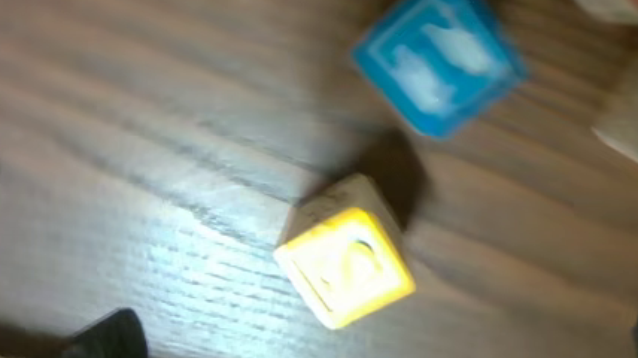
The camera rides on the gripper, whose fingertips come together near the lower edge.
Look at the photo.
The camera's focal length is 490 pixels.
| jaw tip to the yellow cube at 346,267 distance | 43 millimeters. |
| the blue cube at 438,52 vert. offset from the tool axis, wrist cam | Up 46 millimeters. |
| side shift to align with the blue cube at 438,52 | Right 15 millimeters. |
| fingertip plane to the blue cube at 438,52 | 50 millimeters. |
